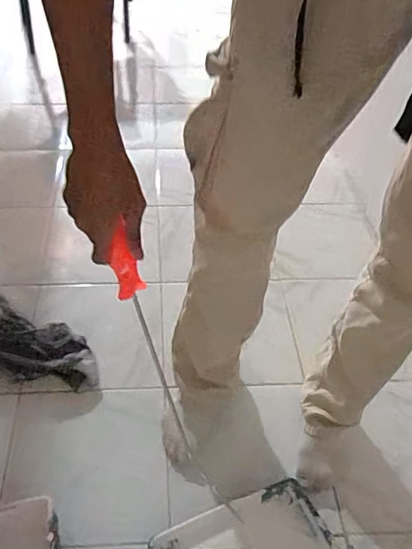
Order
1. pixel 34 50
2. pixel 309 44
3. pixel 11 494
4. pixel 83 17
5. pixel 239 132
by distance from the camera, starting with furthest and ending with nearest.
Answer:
pixel 34 50 → pixel 11 494 → pixel 239 132 → pixel 309 44 → pixel 83 17

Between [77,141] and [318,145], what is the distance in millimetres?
279

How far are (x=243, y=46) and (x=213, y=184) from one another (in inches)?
6.18

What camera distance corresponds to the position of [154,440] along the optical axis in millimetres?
846

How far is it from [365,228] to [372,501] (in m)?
0.741

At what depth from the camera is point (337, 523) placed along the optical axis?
765 millimetres

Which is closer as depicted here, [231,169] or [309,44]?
[309,44]

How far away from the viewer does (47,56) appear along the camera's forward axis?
2002mm

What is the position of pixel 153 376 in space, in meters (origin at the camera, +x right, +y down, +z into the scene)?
(-0.113, 0.220, 0.947)

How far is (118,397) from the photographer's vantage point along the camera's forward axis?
2.986 feet

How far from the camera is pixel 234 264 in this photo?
70.7 cm

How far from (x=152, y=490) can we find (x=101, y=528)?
108 mm

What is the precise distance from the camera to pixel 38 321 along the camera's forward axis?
999 mm

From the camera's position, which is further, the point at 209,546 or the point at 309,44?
the point at 209,546

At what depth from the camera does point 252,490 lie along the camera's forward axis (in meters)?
0.761

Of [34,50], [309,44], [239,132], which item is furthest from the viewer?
[34,50]

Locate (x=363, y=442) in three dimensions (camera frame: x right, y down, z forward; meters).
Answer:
(0.297, 0.322, 0.853)

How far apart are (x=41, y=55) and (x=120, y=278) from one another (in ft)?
5.909

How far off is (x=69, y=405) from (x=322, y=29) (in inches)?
29.35

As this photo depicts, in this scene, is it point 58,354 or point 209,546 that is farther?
point 58,354

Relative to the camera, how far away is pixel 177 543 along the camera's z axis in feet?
2.246

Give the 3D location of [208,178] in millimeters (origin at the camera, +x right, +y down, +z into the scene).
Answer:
(1, -122, 615)

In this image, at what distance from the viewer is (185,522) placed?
714 mm
